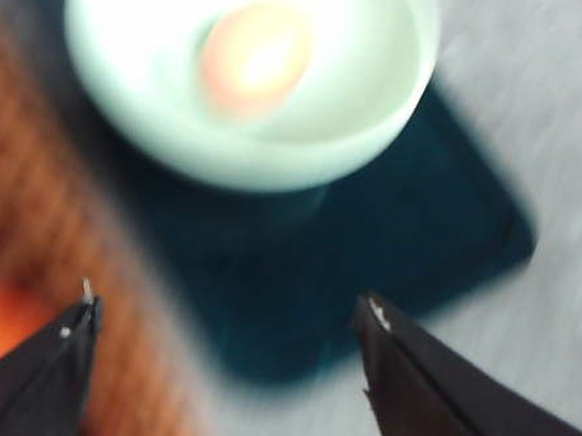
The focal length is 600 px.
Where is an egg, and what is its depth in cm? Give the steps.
Position in the image: (258, 49)
Edge pixels: (256, 3), (256, 114)
Span in the image = 114 - 3 = 111 px
Actual span ~ 5.3 cm
Depth = focal length * actual span / span in the image = 600 * 5.3 / 111 = 28.6 cm
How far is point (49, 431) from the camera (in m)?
0.098
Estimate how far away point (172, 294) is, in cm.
24.2
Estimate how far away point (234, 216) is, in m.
0.259
